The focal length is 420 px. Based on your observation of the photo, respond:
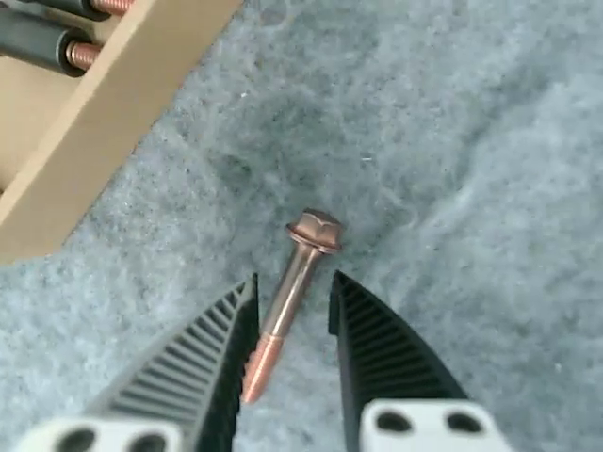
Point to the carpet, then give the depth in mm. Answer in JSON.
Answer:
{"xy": [472, 141], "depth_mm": 141}

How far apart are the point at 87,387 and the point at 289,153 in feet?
0.46

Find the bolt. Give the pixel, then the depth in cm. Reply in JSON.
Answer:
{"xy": [285, 301], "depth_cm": 15.6}

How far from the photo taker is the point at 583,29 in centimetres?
12.3

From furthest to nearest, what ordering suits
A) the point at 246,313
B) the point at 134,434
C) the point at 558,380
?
the point at 558,380, the point at 246,313, the point at 134,434

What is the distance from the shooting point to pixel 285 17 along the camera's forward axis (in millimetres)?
155

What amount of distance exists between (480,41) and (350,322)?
0.332ft

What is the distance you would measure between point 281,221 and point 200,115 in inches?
2.10

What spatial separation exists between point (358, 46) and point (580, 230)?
0.311ft

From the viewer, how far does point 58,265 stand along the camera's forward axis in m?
0.19

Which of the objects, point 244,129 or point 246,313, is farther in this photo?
point 244,129

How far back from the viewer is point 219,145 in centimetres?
16.8

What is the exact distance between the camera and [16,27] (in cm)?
16.8

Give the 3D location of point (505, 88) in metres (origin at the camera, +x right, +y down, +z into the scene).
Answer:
(0.066, -0.045, 0.137)

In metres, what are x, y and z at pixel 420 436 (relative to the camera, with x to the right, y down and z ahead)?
(0.020, 0.034, 0.070)

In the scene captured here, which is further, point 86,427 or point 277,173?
point 277,173

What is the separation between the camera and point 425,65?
0.14 m

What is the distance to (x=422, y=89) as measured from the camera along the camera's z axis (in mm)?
146

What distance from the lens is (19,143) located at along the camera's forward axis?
0.650ft
